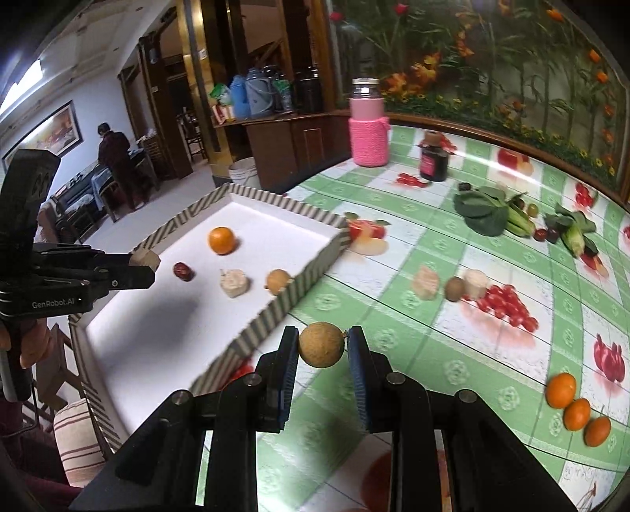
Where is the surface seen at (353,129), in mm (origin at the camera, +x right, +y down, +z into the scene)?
(63, -281, 421)

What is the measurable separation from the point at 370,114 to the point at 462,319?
39.0cm

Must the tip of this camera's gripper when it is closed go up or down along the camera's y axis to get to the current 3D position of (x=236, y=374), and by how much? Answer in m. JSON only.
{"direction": "down", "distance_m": 0.052}

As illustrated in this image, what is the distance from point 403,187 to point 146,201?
3.60 meters

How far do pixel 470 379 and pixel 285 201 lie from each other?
11.40 inches

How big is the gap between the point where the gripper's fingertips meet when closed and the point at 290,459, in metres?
0.10

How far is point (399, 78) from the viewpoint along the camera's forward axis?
903mm

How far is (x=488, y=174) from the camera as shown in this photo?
40.6 cm

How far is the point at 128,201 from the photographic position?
97.73 inches

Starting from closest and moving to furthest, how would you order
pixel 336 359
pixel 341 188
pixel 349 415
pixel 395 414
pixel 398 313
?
pixel 395 414 < pixel 336 359 < pixel 349 415 < pixel 398 313 < pixel 341 188

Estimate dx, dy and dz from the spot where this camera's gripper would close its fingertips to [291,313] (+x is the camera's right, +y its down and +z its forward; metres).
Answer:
(-0.029, 0.004, 0.098)

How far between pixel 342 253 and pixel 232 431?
242 mm

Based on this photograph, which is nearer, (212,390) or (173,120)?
(212,390)

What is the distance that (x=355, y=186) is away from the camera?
0.40 metres

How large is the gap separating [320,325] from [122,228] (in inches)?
132.07

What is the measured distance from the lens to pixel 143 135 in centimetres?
297.5

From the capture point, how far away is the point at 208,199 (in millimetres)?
336

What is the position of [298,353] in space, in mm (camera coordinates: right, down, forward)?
(-11, 40, 114)

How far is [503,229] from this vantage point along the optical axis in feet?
0.88

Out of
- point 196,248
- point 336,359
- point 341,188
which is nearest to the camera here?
point 336,359

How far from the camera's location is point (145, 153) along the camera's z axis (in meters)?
2.58

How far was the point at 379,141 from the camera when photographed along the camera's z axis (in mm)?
420

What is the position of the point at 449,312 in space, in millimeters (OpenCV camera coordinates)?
(123, 40, 207)

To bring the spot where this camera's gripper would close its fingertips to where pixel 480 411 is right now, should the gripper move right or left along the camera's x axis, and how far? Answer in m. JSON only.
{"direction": "right", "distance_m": 0.050}

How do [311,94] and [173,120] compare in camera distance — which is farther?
[173,120]

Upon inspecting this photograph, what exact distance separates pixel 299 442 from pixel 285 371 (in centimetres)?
10.2

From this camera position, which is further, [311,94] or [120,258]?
[311,94]
